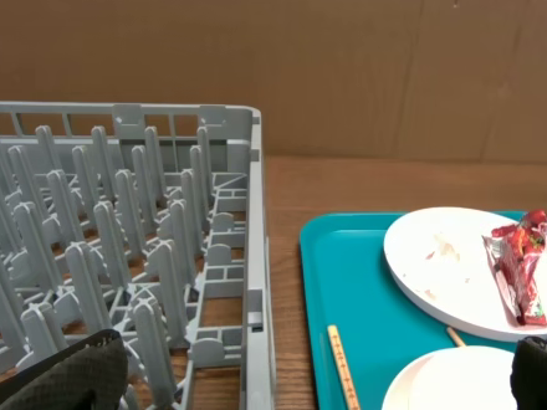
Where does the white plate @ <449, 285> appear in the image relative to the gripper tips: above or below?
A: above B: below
A: above
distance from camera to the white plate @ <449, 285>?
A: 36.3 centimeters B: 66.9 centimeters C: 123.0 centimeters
A: 36.3 centimeters
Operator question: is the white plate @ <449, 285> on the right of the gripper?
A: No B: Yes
B: Yes
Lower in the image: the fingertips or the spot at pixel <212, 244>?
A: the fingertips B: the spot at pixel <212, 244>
A: the fingertips
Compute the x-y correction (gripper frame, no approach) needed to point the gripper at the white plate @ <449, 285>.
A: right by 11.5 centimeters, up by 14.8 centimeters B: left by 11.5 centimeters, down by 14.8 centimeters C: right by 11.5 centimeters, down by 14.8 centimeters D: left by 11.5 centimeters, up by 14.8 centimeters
C: right by 11.5 centimeters, down by 14.8 centimeters
